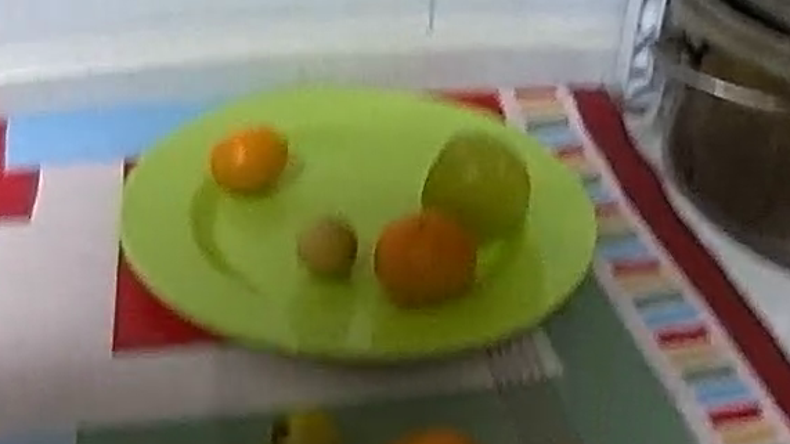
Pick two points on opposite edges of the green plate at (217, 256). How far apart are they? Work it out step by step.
Physical span ≈ 21.7 cm
Opposite edges: (123, 205), (594, 244)
Span in pixels = sqrt((594 - 123)^2 + (244 - 205)^2) = 473 px
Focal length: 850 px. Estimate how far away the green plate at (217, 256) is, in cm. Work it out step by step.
Distance from the camera = focal length * physical span / span in pixels = 850 * 21.7 / 473 = 39.0 cm
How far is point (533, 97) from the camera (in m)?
0.492
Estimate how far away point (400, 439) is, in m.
0.304
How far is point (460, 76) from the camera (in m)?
0.499
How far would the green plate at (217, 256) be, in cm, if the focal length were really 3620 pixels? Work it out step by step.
Distance from the camera = focal length * physical span / span in pixels = 3620 * 21.7 / 473 = 166.1 cm
